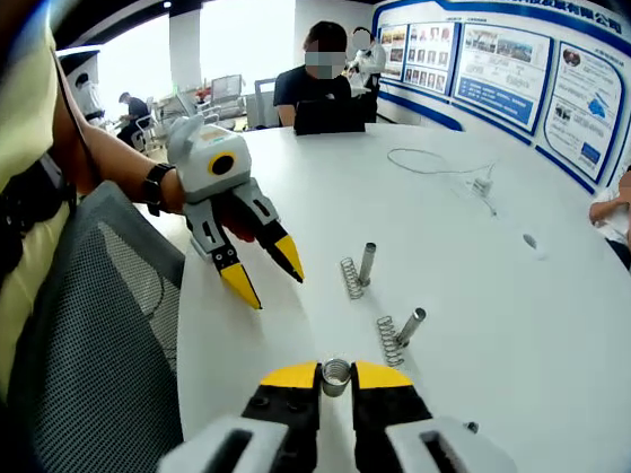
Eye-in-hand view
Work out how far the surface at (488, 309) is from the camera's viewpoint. 23 cm
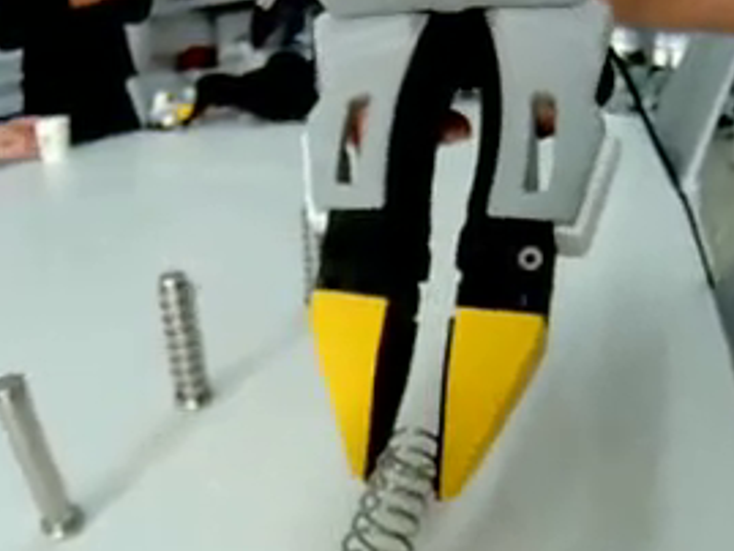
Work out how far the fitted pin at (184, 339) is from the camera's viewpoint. 22 cm
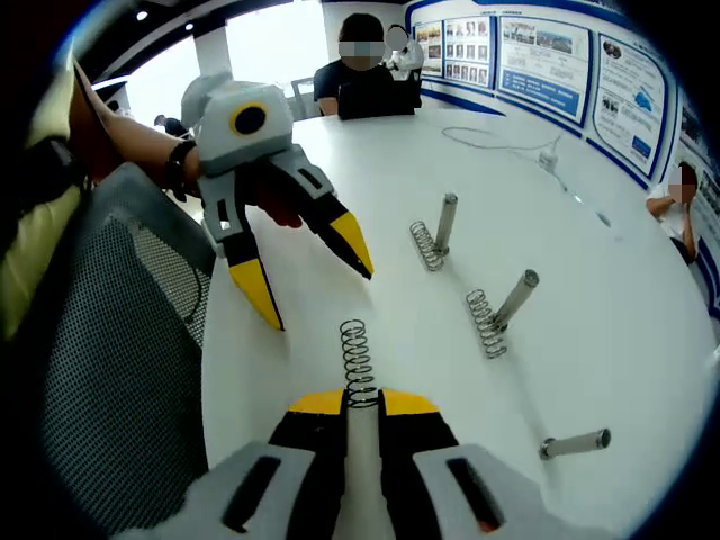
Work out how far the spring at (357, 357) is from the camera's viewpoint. 15 cm
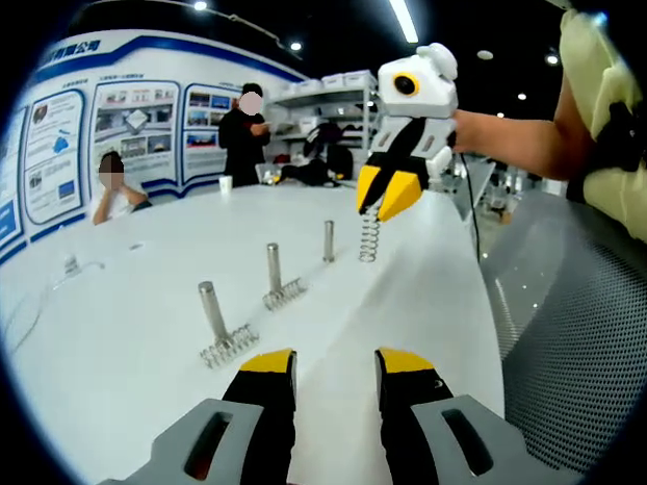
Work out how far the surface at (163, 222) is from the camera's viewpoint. 52 cm
